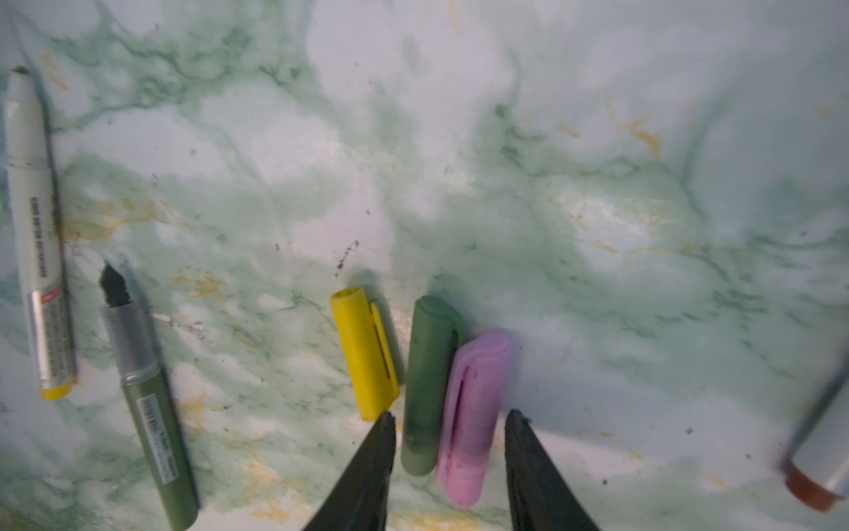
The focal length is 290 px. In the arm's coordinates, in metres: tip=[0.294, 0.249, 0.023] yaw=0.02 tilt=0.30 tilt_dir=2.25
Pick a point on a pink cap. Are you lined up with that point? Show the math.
Pink cap: pixel (473, 414)
Where the gripper would land: (446, 421)
Offset right in the image: about 0.009 m
Offset up in the image: about 0.007 m
Image right, in the arm's axes = (cos(yaw), sin(yaw)) = (cos(0.02), sin(0.02)) = (1.000, 0.020)
Image up, in the arm's axes = (-sin(yaw), cos(yaw)) = (-0.020, 1.000)
Move = offset right * image right + offset up * image up = 0.009 * (1.000, 0.020) + 0.007 * (-0.020, 1.000) = (0.009, 0.007) m
Target = tip + move = (0.294, 0.249) + (0.009, 0.007) = (0.303, 0.256) m
Distance to move = sqrt(0.009^2 + 0.007^2) = 0.011 m
Lined up (within 0.02 m)? 0.011 < 0.02, so yes
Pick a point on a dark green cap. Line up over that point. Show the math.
Dark green cap: pixel (429, 382)
Where the gripper would land: (446, 421)
Offset right in the image: about -0.005 m
Offset up in the image: about 0.015 m
Image right, in the arm's axes = (cos(yaw), sin(yaw)) = (cos(0.02), sin(0.02)) = (1.000, 0.020)
Image up, in the arm's axes = (-sin(yaw), cos(yaw)) = (-0.020, 1.000)
Move = offset right * image right + offset up * image up = -0.005 * (1.000, 0.020) + 0.015 * (-0.020, 1.000) = (-0.005, 0.015) m
Target = tip + move = (0.294, 0.249) + (-0.005, 0.015) = (0.289, 0.264) m
Distance to move = sqrt((-0.005)^2 + 0.015^2) = 0.016 m
Lined up before moving (within 0.02 m)? 0.016 < 0.02, so yes
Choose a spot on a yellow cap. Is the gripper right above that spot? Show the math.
Yellow cap: pixel (365, 354)
Where the gripper would land: (446, 421)
Offset right in the image: about -0.026 m
Offset up in the image: about 0.022 m
Image right, in the arm's axes = (cos(yaw), sin(yaw)) = (cos(0.02), sin(0.02)) = (1.000, 0.020)
Image up, in the arm's axes = (-sin(yaw), cos(yaw)) = (-0.020, 1.000)
Move = offset right * image right + offset up * image up = -0.026 * (1.000, 0.020) + 0.022 * (-0.020, 1.000) = (-0.026, 0.021) m
Target = tip + move = (0.294, 0.249) + (-0.026, 0.021) = (0.268, 0.270) m
Distance to move = sqrt((-0.026)^2 + 0.021^2) = 0.033 m
Lined up (within 0.02 m)? 0.033 >= 0.02, so no
